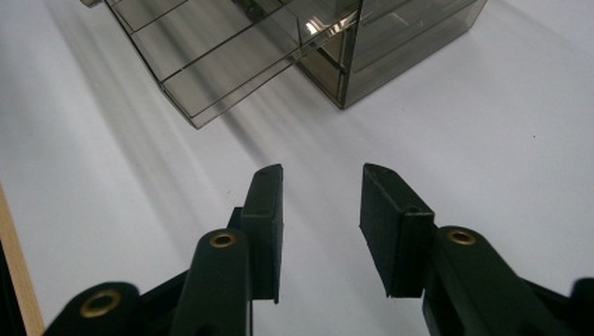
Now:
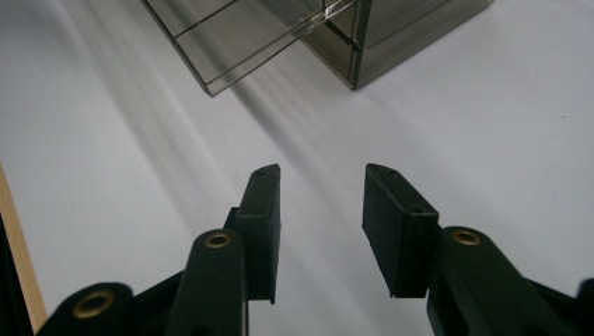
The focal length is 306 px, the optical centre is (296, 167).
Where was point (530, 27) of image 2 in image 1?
[505, 52]
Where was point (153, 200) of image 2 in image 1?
[149, 214]
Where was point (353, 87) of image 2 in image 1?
[341, 106]
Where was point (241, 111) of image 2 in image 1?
[235, 128]
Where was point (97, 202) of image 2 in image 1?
[94, 216]
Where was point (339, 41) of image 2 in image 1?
[328, 64]
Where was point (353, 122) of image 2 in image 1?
[341, 140]
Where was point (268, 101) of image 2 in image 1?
[260, 119]
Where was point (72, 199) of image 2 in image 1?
[69, 213]
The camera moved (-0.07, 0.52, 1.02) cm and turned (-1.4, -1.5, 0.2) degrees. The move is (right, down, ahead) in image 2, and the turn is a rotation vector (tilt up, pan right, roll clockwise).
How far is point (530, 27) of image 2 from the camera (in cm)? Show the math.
Match in image 1: (505, 52)
Lens distortion: small
Corrected for the turn = (505, 52) rotated by (1.4, 1.5, -0.2) degrees = (519, 40)
Parallax in y = 40 − 27 = 13 px
Pixels from centre = 40 − 167 = -127 px
Depth = (focal length × move down − pixels from centre × move ahead) / parallax = (306 × 0.52 − (-127) × 1.02) / 13 = (159.12 − (-129.54)) / 13 = 288.66 / 13 = 22.2 cm
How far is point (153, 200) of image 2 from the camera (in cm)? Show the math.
Match in image 1: (149, 214)
Lens distortion: small
Corrected for the turn = (149, 214) rotated by (1.4, 1.5, -0.2) degrees = (159, 206)
Parallax in x = 159 − 153 = 6 px, too small to triangulate
Depth by eye ≈ 18.0 cm
